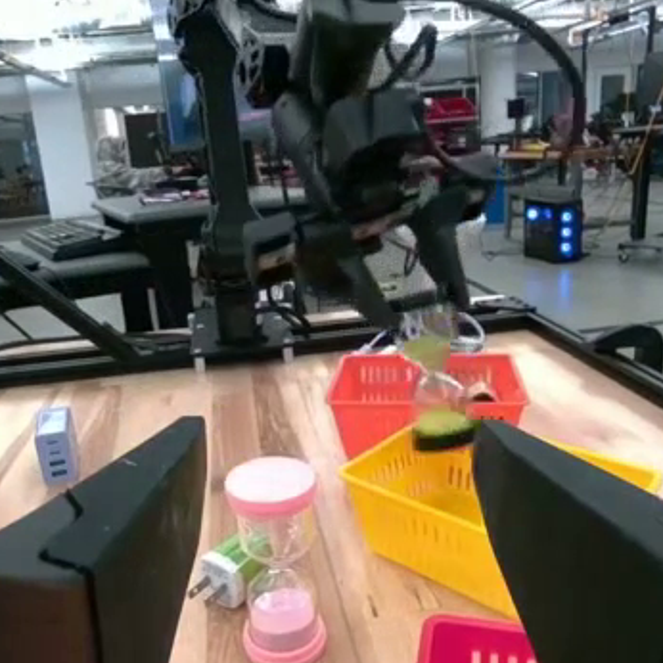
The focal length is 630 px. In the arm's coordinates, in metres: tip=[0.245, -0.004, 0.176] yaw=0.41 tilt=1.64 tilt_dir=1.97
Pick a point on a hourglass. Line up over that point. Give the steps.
Hourglass: at (437, 374)
Where the gripper would land: below the picture
Gap right in the picture ≈ 0.080 m
Gap up in the picture ≈ 0.277 m
Picture right, in the arm's axes = (cos(yaw), sin(yaw)) = (cos(0.41), sin(0.41)) = (0.917, 0.399)
Picture up, in the arm's axes = (-sin(yaw), cos(yaw)) = (-0.399, 0.917)
Move = gap right * picture right + gap up * picture up = 0.080 * (0.917, 0.399) + 0.277 * (-0.399, 0.917) = (-0.037, 0.286) m
New position = tip + move = (0.245, -0.004) + (-0.037, 0.286) = (0.208, 0.282) m
Distance to move = sqrt((-0.037)^2 + 0.286^2) = 0.288 m
Already lined up (within 0.02 m)? 0.288 >= 0.02, so no
